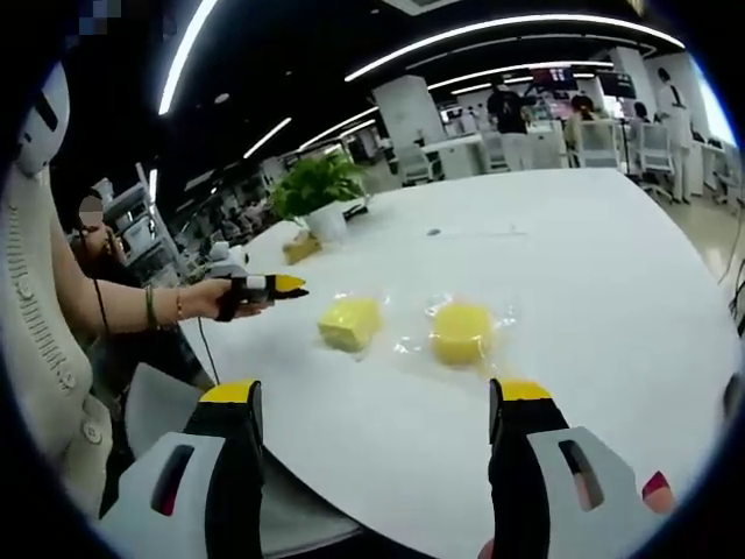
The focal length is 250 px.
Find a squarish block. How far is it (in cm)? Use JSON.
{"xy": [352, 323], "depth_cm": 36.5}
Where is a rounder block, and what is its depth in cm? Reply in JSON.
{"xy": [462, 332], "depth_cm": 27.4}
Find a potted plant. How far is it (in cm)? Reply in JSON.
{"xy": [317, 186], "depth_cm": 80.3}
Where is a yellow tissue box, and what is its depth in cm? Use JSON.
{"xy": [300, 247], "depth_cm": 83.9}
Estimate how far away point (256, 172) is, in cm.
489.6
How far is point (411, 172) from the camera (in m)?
3.365
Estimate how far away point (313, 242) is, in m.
0.852
